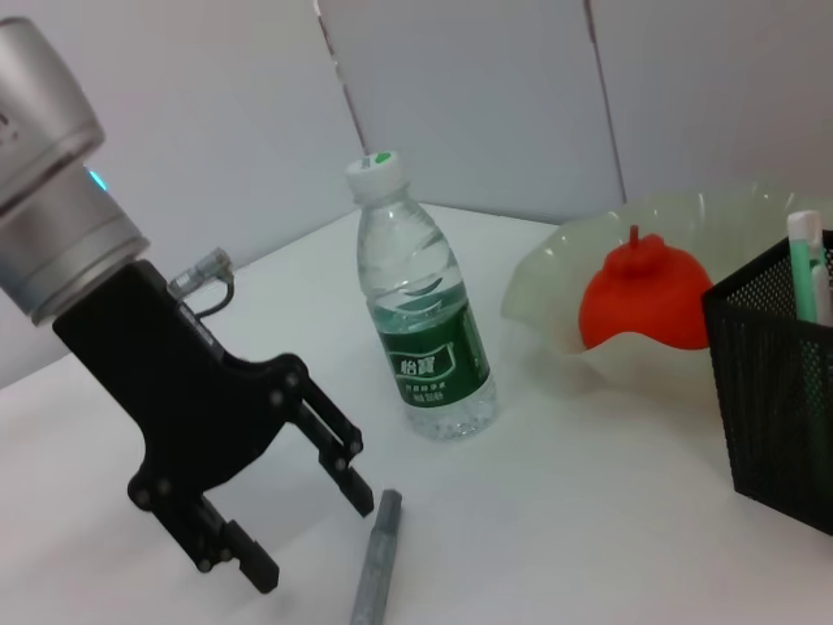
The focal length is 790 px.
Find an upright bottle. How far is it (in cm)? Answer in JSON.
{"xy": [419, 320], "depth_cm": 45.2}
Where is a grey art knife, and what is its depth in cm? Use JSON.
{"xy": [376, 561], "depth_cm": 40.3}
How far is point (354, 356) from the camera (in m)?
0.636
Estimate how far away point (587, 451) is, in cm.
44.3
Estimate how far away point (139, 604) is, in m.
0.443
